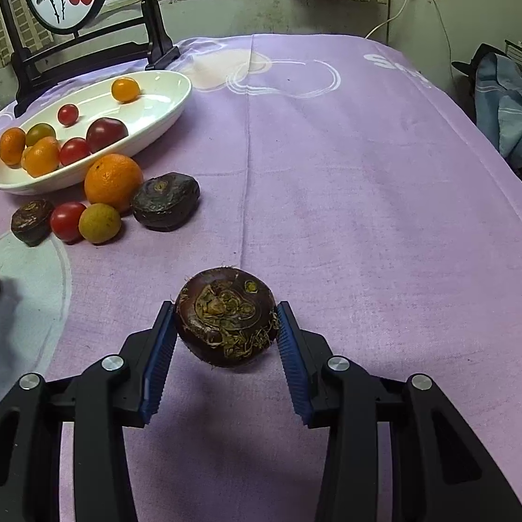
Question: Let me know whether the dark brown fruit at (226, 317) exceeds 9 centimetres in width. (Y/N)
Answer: N

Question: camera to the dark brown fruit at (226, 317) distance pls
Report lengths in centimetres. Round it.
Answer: ~11 centimetres

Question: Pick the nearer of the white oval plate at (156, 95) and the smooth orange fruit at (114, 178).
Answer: The smooth orange fruit

